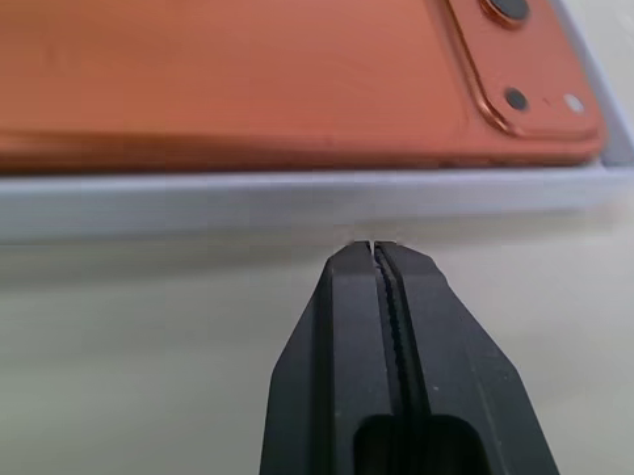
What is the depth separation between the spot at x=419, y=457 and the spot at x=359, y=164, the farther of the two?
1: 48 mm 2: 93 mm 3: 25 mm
1
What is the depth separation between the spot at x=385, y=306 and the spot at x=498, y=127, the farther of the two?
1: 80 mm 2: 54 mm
2
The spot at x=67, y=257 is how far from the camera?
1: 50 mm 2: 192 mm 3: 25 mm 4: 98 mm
4
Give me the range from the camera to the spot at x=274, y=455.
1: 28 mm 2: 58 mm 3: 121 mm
2
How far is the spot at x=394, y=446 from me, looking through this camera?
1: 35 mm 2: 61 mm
2
